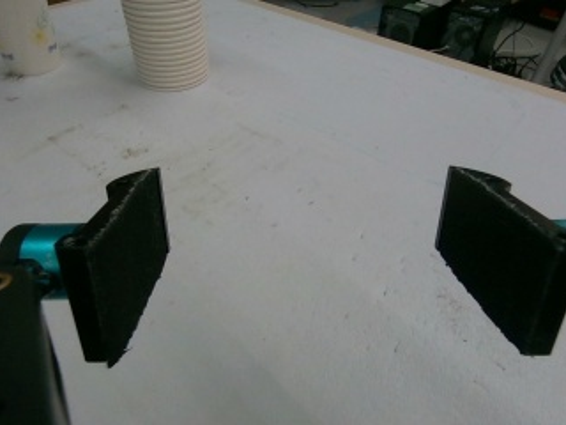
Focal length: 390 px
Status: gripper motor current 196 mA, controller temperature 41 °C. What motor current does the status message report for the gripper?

The reported gripper motor current is 196 mA.

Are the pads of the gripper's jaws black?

Yes, they are black.

When you look at this picture and think about how far things are from the camera, which would you say is nearer, point 243,59 or point 322,185?

point 322,185

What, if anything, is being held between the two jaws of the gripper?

The gripper is not holding anything.

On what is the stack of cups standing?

The stack of cups is standing on a white, marked work surface.

Answer this for the image: point 69,383 closer to the camera than point 85,27? (yes/no)

yes

Hey, which is nearer the camera, point 66,280 or the single cup near 16,34?

point 66,280

